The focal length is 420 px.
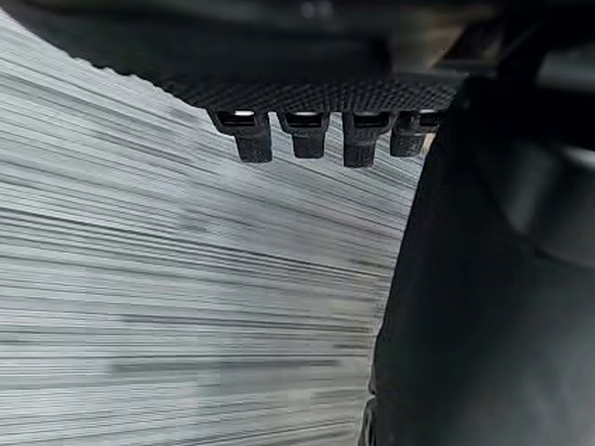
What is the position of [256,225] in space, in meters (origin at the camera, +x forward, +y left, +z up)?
(0.773, 0.075, -0.003)

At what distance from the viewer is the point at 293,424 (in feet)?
2.678

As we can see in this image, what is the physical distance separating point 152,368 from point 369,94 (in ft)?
2.245

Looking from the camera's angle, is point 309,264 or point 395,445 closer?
point 395,445

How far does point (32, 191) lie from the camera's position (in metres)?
0.575

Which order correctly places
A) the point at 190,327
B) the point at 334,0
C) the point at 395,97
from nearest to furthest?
1. the point at 334,0
2. the point at 395,97
3. the point at 190,327

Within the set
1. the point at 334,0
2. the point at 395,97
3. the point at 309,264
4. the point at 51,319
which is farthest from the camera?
the point at 309,264

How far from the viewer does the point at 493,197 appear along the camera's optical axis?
46mm

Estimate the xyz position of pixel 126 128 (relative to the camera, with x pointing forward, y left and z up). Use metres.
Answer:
(0.650, 0.255, 0.143)

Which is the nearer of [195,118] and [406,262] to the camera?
[406,262]

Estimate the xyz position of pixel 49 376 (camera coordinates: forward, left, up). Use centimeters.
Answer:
(58.0, 32.9, -20.5)

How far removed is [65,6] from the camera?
4.9 centimetres

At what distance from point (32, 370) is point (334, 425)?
0.578 m

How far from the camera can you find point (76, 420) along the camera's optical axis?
0.597 metres

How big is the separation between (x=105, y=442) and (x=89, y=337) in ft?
0.513

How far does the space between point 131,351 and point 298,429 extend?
1.235 feet

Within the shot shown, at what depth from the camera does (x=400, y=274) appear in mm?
62

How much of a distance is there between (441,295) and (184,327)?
2.260 ft

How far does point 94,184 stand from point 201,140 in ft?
0.593

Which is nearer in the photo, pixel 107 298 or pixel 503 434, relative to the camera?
pixel 503 434

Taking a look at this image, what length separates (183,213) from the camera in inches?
27.39

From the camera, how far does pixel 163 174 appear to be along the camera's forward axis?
68.0 centimetres

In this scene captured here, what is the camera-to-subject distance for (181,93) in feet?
0.273
